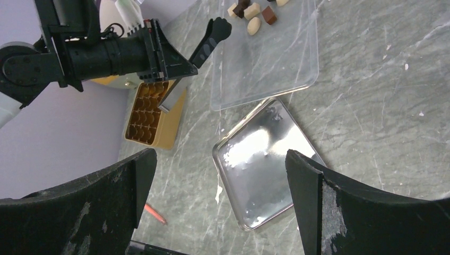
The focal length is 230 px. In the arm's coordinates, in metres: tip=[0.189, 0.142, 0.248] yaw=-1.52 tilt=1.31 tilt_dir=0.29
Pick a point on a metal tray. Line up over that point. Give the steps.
Metal tray: pixel (249, 152)
Where the gripper would land: (344, 183)
Gap right in the picture ≈ -0.160 m
Gap up in the picture ≈ 0.068 m
Picture right, in the arm's axes = (cos(yaw), sin(yaw)) = (cos(-1.52), sin(-1.52)) = (0.051, -0.999)
Picture up, in the arm's axes = (-sin(yaw), cos(yaw)) = (0.999, 0.051)
Move = gap right × picture right + gap up × picture up = -0.160 × (0.051, -0.999) + 0.068 × (0.999, 0.051) = (0.060, 0.163) m
New position = tip + move = (0.189, 0.142) + (0.060, 0.163) = (0.249, 0.305) m
Distance to move = √(0.060² + 0.163²) = 0.174 m
Lined up before moving (within 0.02 m)? 0.174 ≥ 0.02, so no
